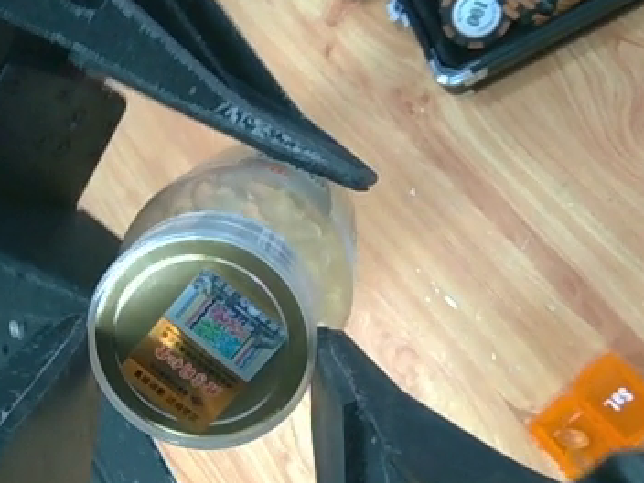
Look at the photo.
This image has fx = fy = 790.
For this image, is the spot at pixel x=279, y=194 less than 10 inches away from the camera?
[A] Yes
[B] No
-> [A] Yes
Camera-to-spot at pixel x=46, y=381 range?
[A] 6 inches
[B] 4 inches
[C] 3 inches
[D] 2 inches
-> [B] 4 inches
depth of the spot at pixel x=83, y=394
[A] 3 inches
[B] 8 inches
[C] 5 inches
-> [C] 5 inches
